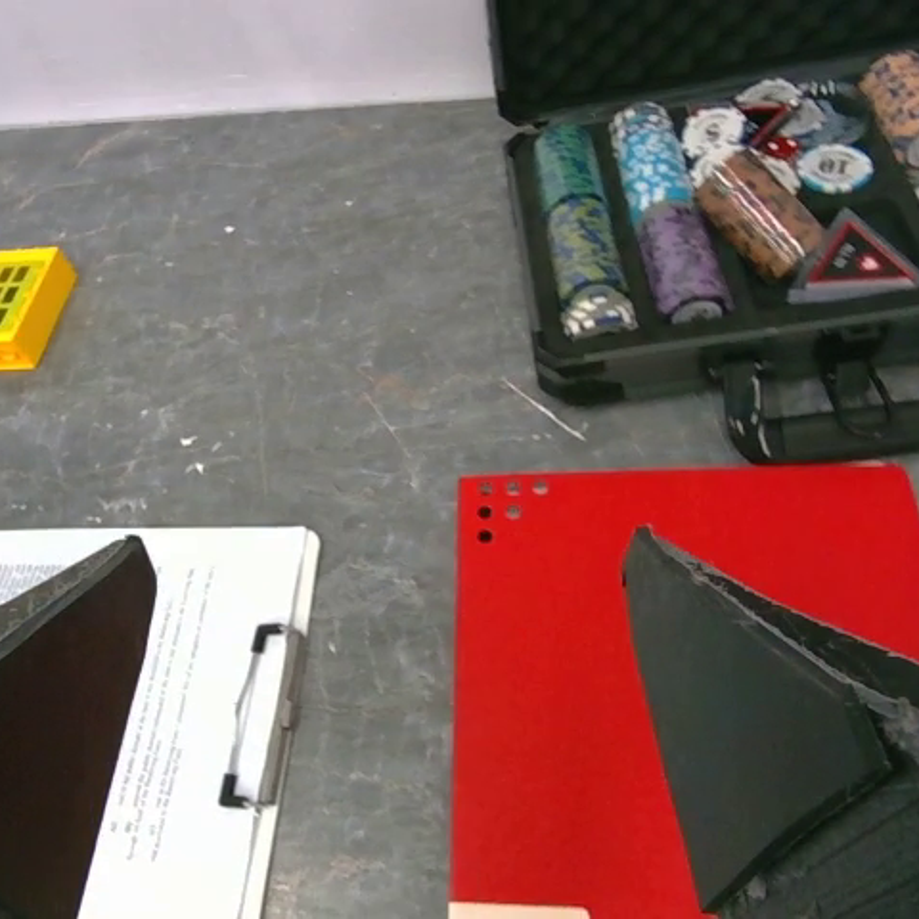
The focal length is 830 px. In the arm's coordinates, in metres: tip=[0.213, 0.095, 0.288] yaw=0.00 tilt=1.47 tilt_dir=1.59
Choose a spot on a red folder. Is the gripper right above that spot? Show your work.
Red folder: pixel (565, 841)
Spot straight below the gripper: (519, 818)
Error right in the picture ≈ 0.019 m
Error up in the picture ≈ -0.009 m
Picture right, in the arm's axes = (cos(yaw), sin(yaw)) = (cos(0.00), sin(0.00)) = (1.000, 0.000)
Picture up, in the arm's axes = (-sin(yaw), cos(yaw)) = (0.000, 1.000)
Move = error right * picture right + error up * picture up = 0.019 * (1.000, 0.000) + (-0.009) * (0.000, 1.000) = (0.019, -0.009) m
Target = tip + move = (0.213, 0.095) + (0.019, -0.009) = (0.232, 0.086) m
Distance to move = sqrt(0.019^2 + (-0.009)^2) = 0.021 m
Lined up (within 0.02 m)? 0.021 >= 0.02, so no
